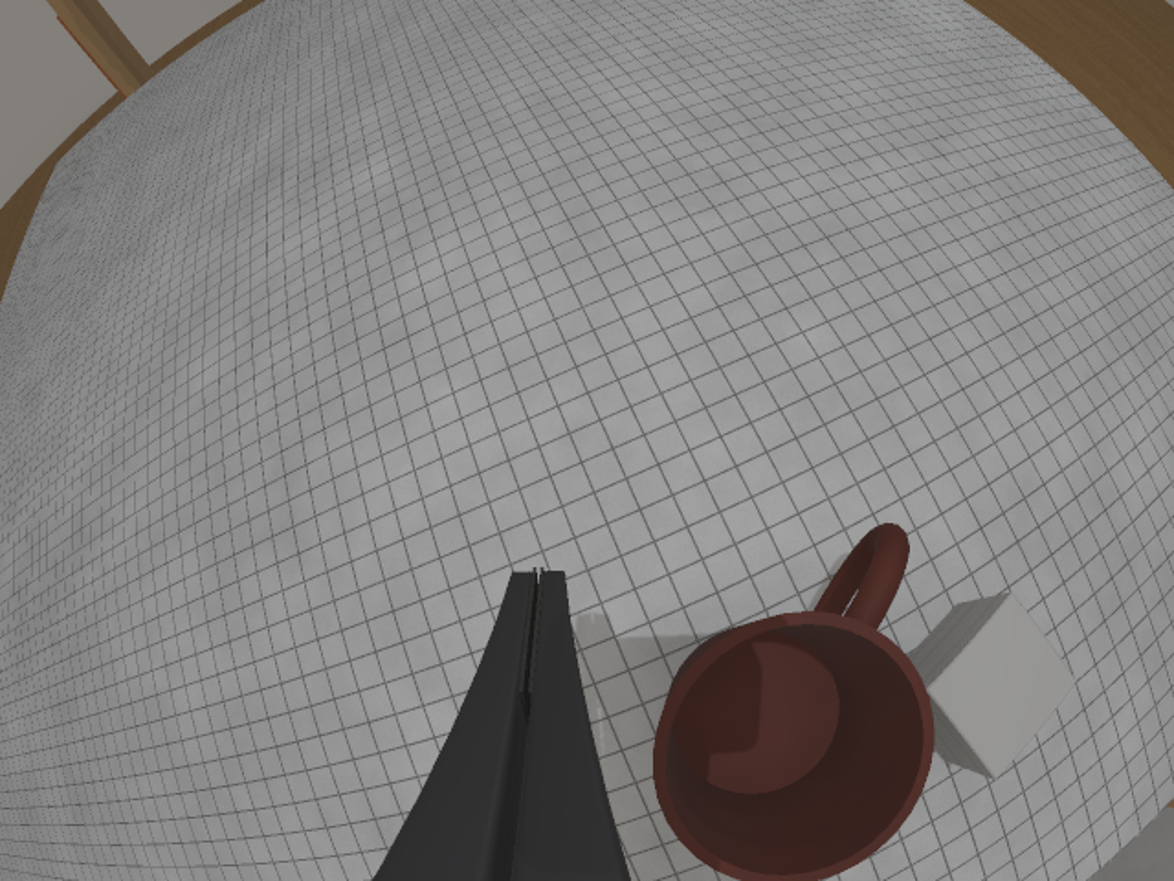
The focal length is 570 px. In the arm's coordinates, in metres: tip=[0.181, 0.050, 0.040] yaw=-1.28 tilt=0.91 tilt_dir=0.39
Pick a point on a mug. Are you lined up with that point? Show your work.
Mug: pixel (798, 731)
Where the gripper would land if lowered vertically: (602, 612)
Gap right in the image ~ 0.071 m
Gap up in the image ~ -0.051 m
Image right, in the arm's axes = (cos(yaw), sin(yaw)) = (cos(-1.28), sin(-1.28)) = (0.287, -0.958)
Image up, in the arm's axes = (-sin(yaw), cos(yaw)) = (0.958, 0.287)
Move = gap right * image right + gap up * image up = 0.071 * (0.287, -0.958) + (-0.051) * (0.958, 0.287) = (-0.028, -0.083) m
Goal = tip + move = (0.181, 0.050) + (-0.028, -0.083) = (0.153, -0.033) m
Length of the move = sqrt((-0.028)**2 + (-0.083)**2) = 0.088 m
Lined up (within 0.02 m)? 0.088 >= 0.02, so no
